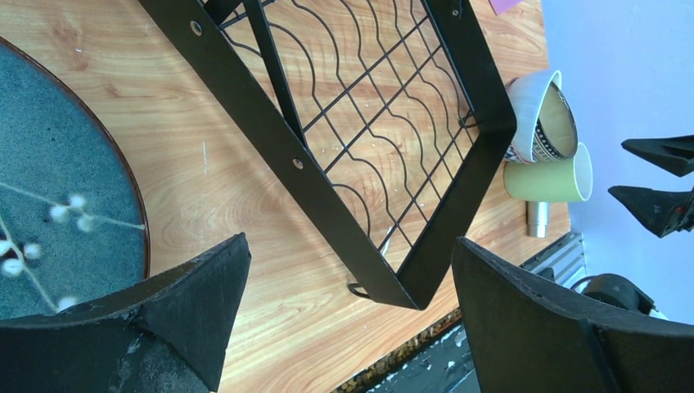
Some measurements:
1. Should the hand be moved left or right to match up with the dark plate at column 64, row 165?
left
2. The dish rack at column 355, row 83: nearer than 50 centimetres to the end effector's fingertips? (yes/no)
yes
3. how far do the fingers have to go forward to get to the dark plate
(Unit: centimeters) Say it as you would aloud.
three centimetres
